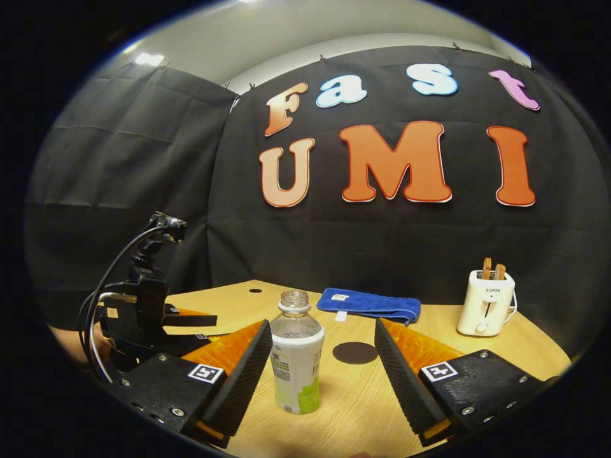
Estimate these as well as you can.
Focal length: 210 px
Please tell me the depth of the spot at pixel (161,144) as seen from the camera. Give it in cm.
73.4

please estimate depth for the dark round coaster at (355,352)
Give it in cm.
32.6

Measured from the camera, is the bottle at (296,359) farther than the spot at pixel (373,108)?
No.

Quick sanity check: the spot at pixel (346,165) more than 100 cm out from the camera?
No.

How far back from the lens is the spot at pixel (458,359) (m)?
0.056

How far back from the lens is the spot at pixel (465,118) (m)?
0.399

